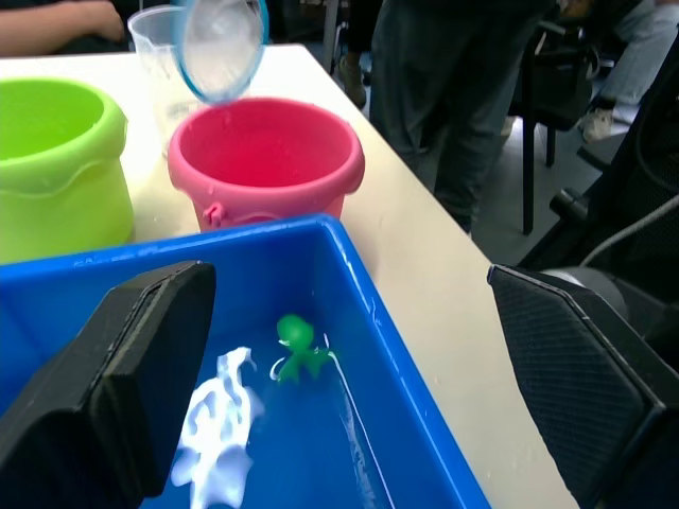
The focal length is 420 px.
distance the green fish located at x=296, y=346 and the point at x=319, y=362
Report lengths in mm. -> 14
Tell me how much more distant the point at x=210, y=187 is than the point at x=194, y=293. Report lengths in mm. -> 124
The point at x=316, y=361 nearer to the lens than the point at x=519, y=59? -> yes
Give the depth of the point at x=554, y=332 relative to the camera. Report lengths in mm. -> 70
What's the as-the-crow-flies distance from the point at x=316, y=361 to the point at x=293, y=222? Report lengths in mm. -> 69
What distance is the green fish located at x=296, y=346 from the camera at? Report lengths in mm. -> 200
Work out how far the point at x=319, y=362 is from the camera's viewpoint. Report lengths in mm. -> 204
What distance separates the point at x=293, y=222 from the camera? Report lengths in mm. -> 197
